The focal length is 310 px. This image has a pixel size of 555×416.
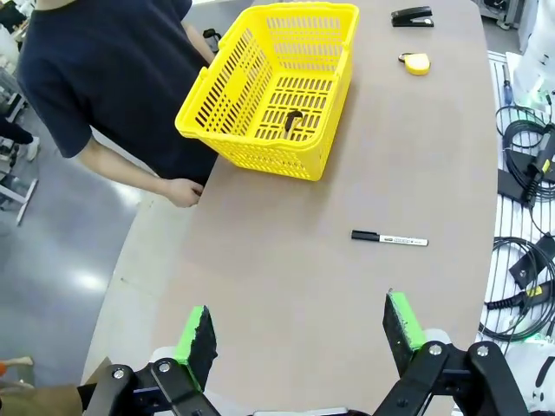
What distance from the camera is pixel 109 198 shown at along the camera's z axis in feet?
6.489

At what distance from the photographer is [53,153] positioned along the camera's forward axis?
244.8 centimetres

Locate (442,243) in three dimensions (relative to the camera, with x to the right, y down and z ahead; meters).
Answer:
(0.287, 0.041, 0.508)

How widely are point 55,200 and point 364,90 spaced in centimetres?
262.7

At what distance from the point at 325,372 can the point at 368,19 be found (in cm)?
87.7

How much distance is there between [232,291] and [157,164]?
43.3cm

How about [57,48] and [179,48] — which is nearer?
[57,48]

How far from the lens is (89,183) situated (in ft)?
6.918

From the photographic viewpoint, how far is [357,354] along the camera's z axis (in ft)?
1.595

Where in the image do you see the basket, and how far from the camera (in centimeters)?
(235, 104), 62.2 centimeters

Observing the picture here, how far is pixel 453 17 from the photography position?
67.2cm

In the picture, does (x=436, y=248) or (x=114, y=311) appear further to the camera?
(x=114, y=311)

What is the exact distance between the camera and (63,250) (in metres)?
1.966

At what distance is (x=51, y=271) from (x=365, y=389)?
2422mm

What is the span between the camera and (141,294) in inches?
64.97

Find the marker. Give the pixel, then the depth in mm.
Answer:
(389,238), 532 mm

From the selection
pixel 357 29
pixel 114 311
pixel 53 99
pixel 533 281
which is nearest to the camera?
pixel 53 99

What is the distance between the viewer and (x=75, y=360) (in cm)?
164.0

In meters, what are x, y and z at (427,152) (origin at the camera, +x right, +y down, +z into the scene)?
(0.291, -0.136, 0.569)
